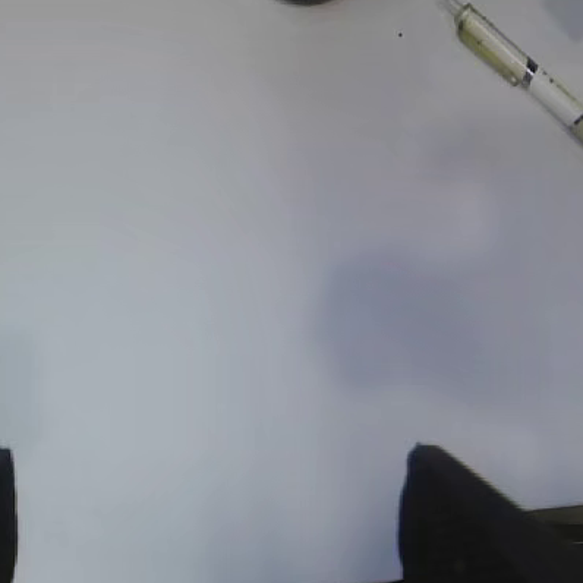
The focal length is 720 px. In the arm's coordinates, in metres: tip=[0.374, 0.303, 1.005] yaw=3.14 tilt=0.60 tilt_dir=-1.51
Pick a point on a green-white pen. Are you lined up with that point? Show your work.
Green-white pen: at (478, 32)
Going straight down, the gripper lands at: (221, 483)
Error right in the image ≈ 0.135 m
Error up in the image ≈ 0.232 m
Image right, in the arm's axes = (cos(yaw), sin(yaw)) = (cos(3.14), sin(3.14)) = (-1.000, 0.002)
Image up, in the arm's axes = (-sin(yaw), cos(yaw)) = (-0.002, -1.000)
Move = error right · image right + error up · image up = 0.135 · (-1.000, 0.002) + 0.232 · (-0.002, -1.000) = (-0.135, -0.232) m
Target = tip + move = (0.374, 0.303) + (-0.135, -0.232) = (0.239, 0.071) m
Distance to move = √((-0.135)² + (-0.232)²) = 0.268 m
Lined up (within 0.02 m)? 0.268 ≥ 0.02, so no
